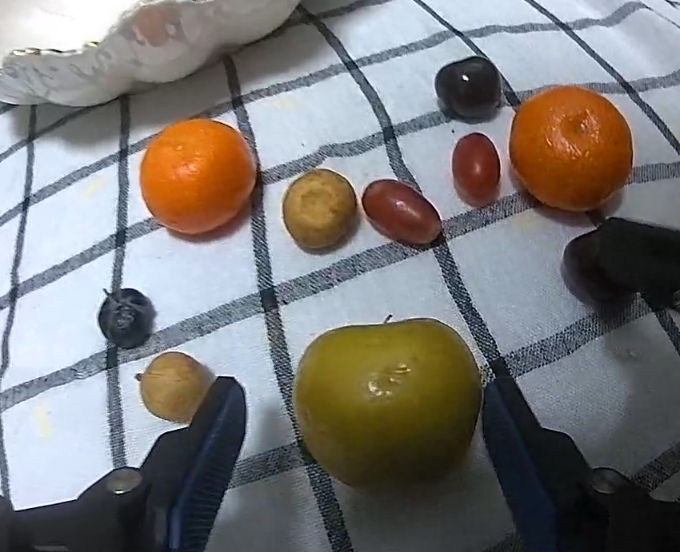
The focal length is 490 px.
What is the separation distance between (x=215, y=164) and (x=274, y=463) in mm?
103

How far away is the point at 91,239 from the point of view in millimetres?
197

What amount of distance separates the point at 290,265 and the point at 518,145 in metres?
0.091

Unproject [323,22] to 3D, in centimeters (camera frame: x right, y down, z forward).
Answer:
(-1.0, -14.1, 24.9)

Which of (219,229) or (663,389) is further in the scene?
(219,229)

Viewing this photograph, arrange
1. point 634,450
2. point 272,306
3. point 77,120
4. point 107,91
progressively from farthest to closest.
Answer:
point 77,120 → point 107,91 → point 272,306 → point 634,450

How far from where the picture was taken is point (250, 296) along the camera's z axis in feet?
0.564

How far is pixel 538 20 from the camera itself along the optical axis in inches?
8.86

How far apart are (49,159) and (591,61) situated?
0.288m

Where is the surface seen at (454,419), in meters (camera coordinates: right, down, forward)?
(0.026, 0.033, 0.108)

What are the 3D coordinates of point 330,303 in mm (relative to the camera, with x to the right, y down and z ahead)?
(-3, 9, 166)

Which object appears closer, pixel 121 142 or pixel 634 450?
pixel 634 450

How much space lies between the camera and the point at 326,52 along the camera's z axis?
0.771 feet

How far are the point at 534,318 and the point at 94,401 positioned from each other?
0.512 feet

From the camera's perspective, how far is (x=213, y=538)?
13.1 centimetres

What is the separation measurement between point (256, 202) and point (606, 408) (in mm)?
148

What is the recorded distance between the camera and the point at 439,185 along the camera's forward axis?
0.601ft

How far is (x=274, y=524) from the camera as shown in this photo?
131 millimetres

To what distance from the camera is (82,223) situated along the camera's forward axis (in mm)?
202

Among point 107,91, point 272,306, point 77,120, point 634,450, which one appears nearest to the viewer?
point 634,450

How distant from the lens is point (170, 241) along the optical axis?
0.189 meters

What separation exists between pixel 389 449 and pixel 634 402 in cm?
8.6

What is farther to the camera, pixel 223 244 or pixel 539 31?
pixel 539 31
